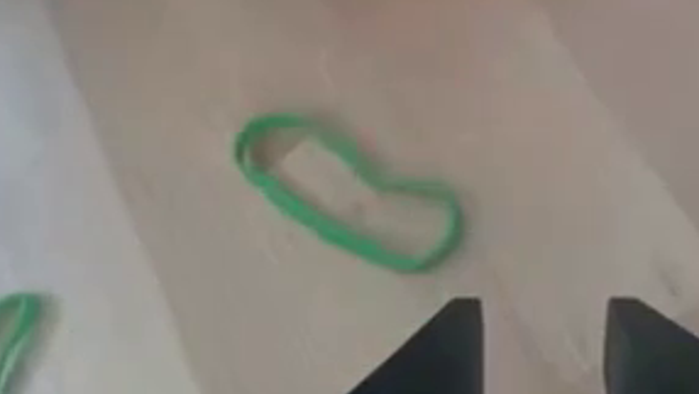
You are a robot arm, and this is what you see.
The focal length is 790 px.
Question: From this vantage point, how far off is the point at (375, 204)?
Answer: It's roughly 22.2 cm from the lens.

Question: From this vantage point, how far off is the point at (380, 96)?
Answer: It's roughly 22.9 cm from the lens.

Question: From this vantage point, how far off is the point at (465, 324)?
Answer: It's roughly 9.6 cm from the lens.

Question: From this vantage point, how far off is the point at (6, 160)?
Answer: It's roughly 29.8 cm from the lens.

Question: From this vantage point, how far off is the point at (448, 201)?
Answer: It's roughly 21.1 cm from the lens.

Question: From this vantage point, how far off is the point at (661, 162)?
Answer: It's roughly 18.6 cm from the lens.

